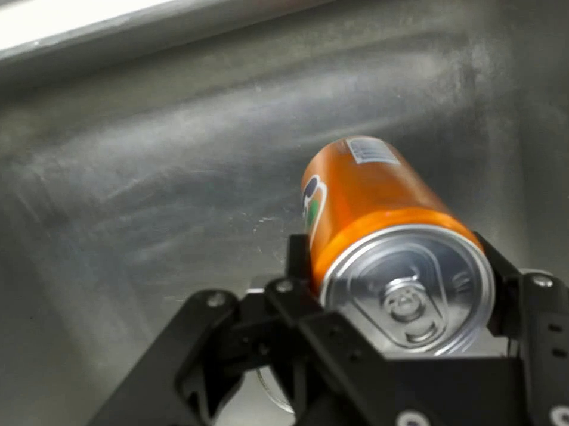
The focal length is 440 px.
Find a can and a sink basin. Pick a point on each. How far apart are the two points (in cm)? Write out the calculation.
Can: pixel (402, 273), depth ≈ 13.6 cm
Sink basin: pixel (110, 173), depth ≈ 31.5 cm
Offset in the image plane ≈ 17.7 cm
Depth offset = 31.5 − 13.6 = 17.9 cm
Distance = √(offset in the image plane² + depth offset²) = √(17.7² + 17.9²) = 25.2 cm
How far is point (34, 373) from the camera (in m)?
0.294
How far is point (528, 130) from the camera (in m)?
0.257
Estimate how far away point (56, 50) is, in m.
0.177
